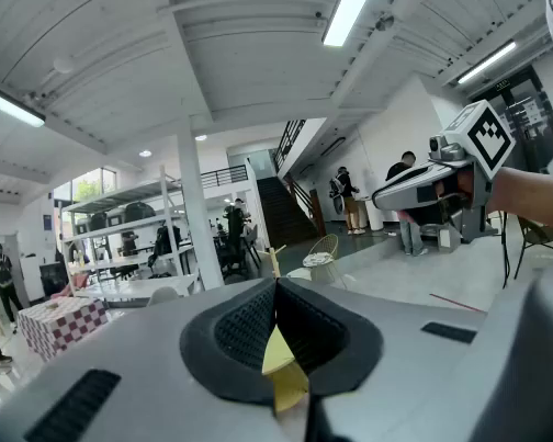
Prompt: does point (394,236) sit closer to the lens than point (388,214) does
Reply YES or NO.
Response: YES

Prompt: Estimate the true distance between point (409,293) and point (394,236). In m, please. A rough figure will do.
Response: 1.4 m

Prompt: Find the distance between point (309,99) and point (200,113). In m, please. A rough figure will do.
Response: 1.8 m

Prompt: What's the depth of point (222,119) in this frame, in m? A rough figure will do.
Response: 2.1 m

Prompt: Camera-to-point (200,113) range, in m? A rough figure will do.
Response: 2.0 m

